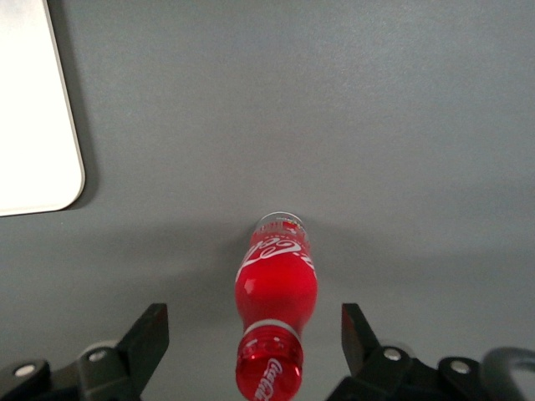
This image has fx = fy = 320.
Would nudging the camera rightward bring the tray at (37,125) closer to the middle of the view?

No.

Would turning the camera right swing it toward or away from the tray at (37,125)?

Away from.

